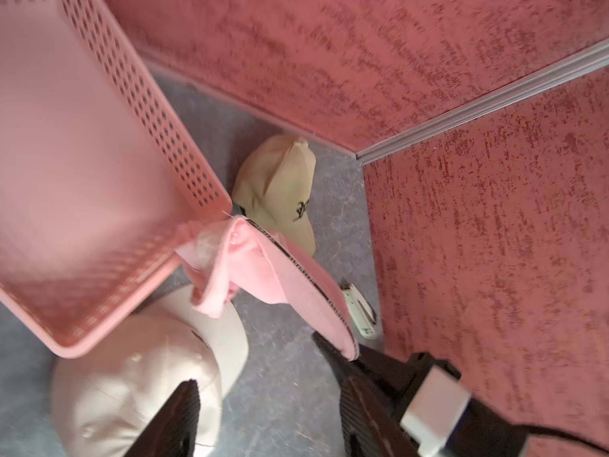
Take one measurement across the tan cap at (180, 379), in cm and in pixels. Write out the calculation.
Physical span ≈ 26.7 cm
Edges: (65, 448), (247, 341)
Span in the image = √((247 - 65)² + (448 - 341)²) = 211 px
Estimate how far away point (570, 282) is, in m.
0.561
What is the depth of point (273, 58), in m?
0.480
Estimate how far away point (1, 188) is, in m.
0.290
